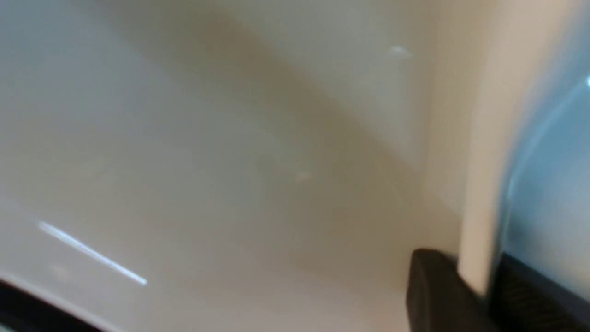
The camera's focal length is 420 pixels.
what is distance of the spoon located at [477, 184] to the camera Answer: About 11.9 centimetres.
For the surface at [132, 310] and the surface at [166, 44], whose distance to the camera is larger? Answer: The surface at [132, 310].
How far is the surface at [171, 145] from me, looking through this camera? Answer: About 11.9 centimetres.
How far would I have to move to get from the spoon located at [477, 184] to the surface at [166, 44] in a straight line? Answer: About 9.3 centimetres.
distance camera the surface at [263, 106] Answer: About 11.6 centimetres.
